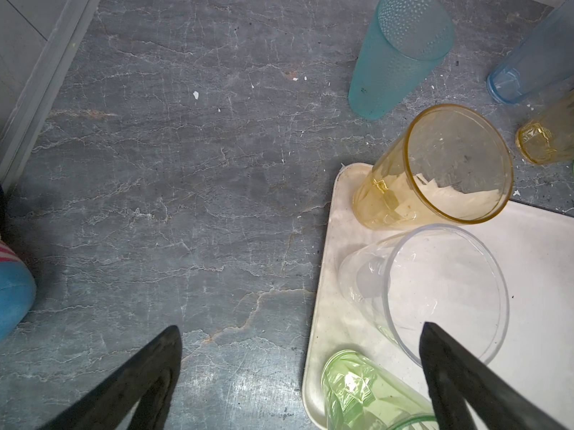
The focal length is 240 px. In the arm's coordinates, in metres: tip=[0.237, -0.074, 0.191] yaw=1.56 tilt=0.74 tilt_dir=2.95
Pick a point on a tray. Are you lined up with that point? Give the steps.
Tray: at (556, 360)
Where the gripper would land if lowered vertically: (275, 298)
Error right in the image ≈ 0.345 m
Error up in the image ≈ -0.073 m
Image right, in the arm's axes = (cos(yaw), sin(yaw)) = (cos(1.56), sin(1.56)) = (0.011, 1.000)
Image up, in the arm's axes = (-sin(yaw), cos(yaw)) = (-1.000, 0.011)
Move = error right × image right + error up × image up = 0.345 × (0.011, 1.000) + (-0.073) × (-1.000, 0.011) = (0.077, 0.344) m
New position = tip + move = (0.237, -0.074) + (0.077, 0.344) = (0.314, 0.270) m
Distance to move = √(0.077² + 0.344²) = 0.353 m
Lined up (within 0.02 m)? 0.353 ≥ 0.02, so no
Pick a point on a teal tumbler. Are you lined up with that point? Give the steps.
Teal tumbler: at (410, 33)
Where the gripper would land if lowered vertically: (275, 298)
Error right in the image ≈ 0.114 m
Error up in the image ≈ 0.227 m
Image right, in the arm's axes = (cos(yaw), sin(yaw)) = (cos(1.56), sin(1.56)) = (0.011, 1.000)
Image up, in the arm's axes = (-sin(yaw), cos(yaw)) = (-1.000, 0.011)
Move = error right × image right + error up × image up = 0.114 × (0.011, 1.000) + 0.227 × (-1.000, 0.011) = (-0.226, 0.116) m
New position = tip + move = (0.237, -0.074) + (-0.226, 0.116) = (0.011, 0.042) m
Distance to move = √((-0.226)² + 0.116²) = 0.254 m
Lined up (within 0.02 m)? 0.254 ≥ 0.02, so no
